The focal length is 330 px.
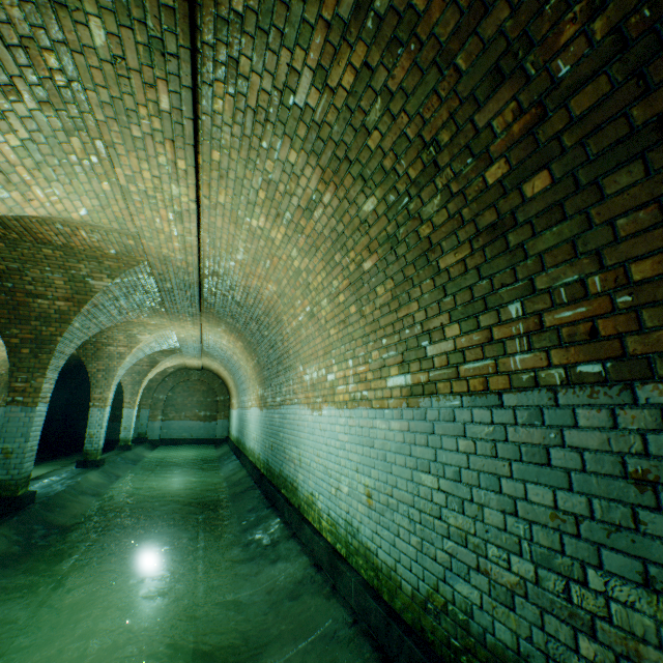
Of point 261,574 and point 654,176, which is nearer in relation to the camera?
point 654,176

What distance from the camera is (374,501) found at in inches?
122

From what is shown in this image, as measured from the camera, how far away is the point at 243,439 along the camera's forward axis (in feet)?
42.4

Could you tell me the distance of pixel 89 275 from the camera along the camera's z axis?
607 centimetres

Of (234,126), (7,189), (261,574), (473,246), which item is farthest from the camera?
(261,574)

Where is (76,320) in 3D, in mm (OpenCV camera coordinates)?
(-5076, -216, 6590)

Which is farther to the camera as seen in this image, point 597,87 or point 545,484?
point 545,484

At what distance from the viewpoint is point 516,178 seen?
1696mm

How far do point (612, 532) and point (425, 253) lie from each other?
5.92 feet

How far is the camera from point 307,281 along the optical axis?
4.39m

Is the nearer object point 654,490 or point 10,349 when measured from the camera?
point 654,490

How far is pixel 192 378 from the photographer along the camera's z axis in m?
21.1

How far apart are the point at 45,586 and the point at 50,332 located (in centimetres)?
439

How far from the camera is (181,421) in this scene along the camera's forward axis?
2061cm

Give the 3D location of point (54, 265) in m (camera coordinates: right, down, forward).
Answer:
(-4.85, -1.15, 5.80)

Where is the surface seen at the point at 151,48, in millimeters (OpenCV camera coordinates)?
(-1274, -2008, 2350)

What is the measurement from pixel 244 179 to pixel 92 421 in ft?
35.5

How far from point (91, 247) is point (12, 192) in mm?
2119

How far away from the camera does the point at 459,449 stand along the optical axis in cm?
213

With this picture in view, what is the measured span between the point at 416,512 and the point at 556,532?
1133 millimetres

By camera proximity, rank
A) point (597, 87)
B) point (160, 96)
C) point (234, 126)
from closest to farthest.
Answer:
point (597, 87) → point (160, 96) → point (234, 126)

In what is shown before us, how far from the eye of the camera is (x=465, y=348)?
2.12 meters

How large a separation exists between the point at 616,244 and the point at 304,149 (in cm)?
242
